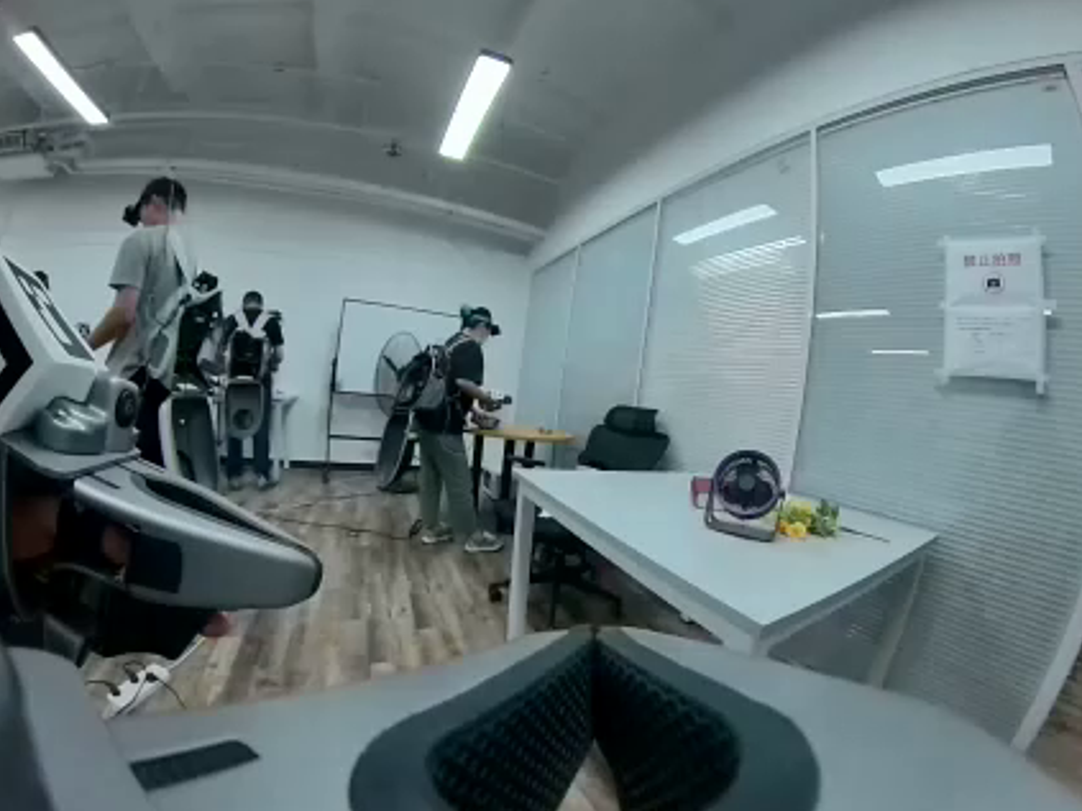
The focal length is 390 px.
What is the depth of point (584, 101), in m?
2.744
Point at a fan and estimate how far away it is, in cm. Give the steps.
Position in the image: (748, 492)
Edge pixels: (712, 485), (779, 501)
Apparent span = sqrt((779 - 712)^2 + (501 - 485)^2) = 69 px
True span ≈ 15.6 cm
Depth = focal length * true span / apparent span = 390 * 15.6 / 69 = 88.2 cm
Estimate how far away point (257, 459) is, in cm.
270.4
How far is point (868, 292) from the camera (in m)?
1.240
